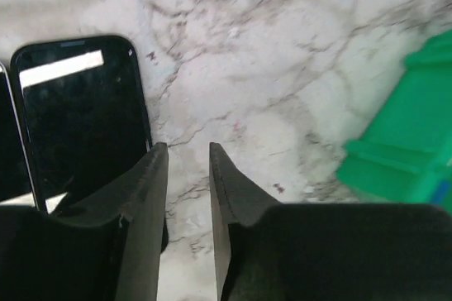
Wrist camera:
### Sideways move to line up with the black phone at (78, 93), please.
0.074 m left

